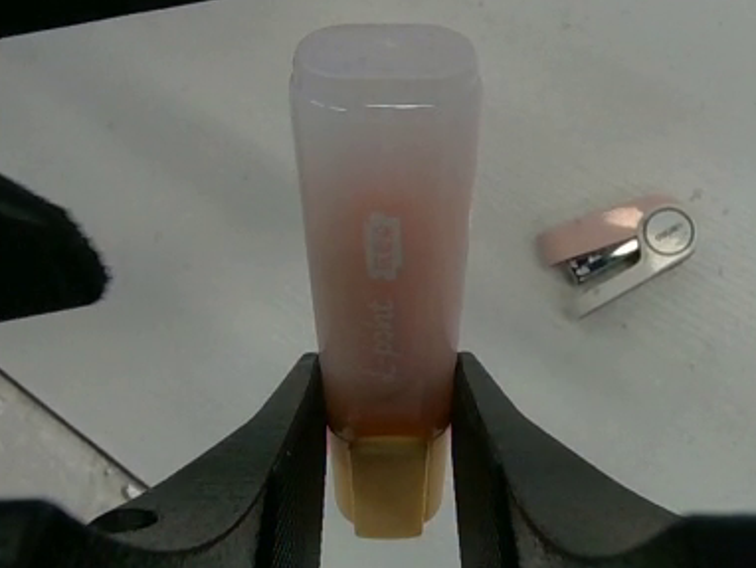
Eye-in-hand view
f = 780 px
Tell me if the pink marker at 384,94 would slide into a 1.5in opening without touching the sides. (Y/N)
Y
